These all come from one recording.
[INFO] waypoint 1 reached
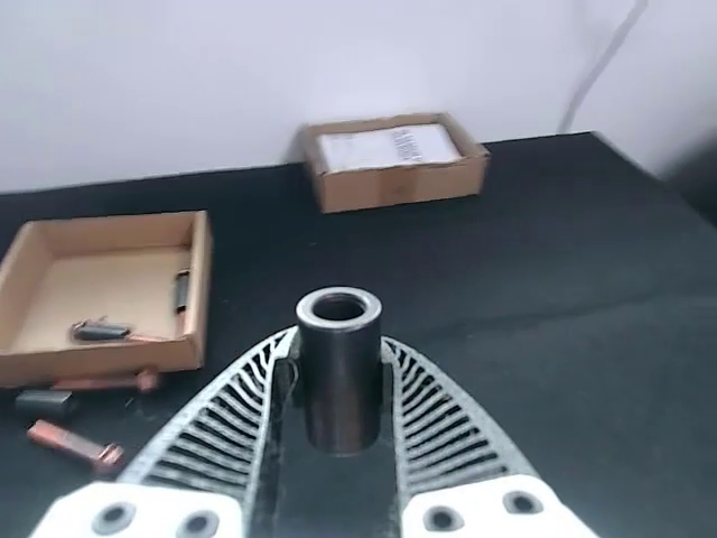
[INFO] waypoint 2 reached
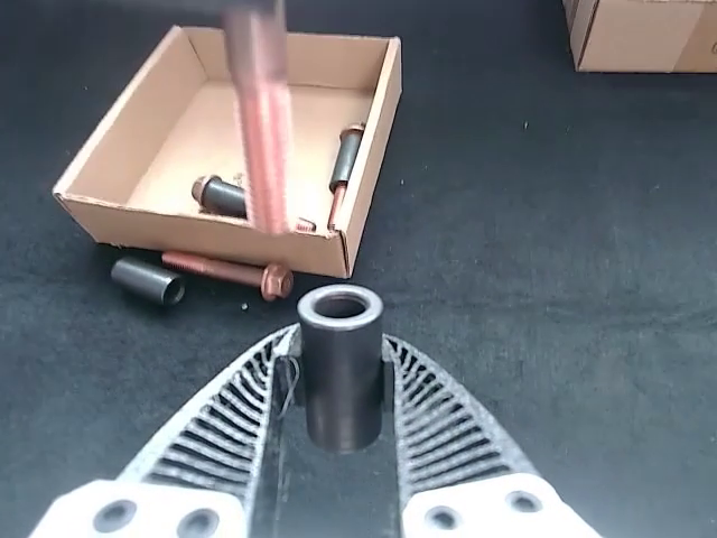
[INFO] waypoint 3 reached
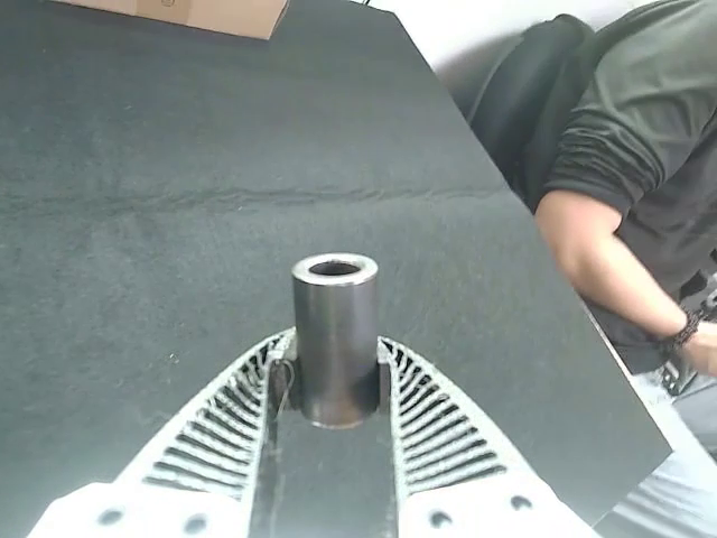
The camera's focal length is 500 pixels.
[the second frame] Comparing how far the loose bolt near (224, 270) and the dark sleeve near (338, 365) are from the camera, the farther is the loose bolt.
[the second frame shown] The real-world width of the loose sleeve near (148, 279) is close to 0.7 inches.
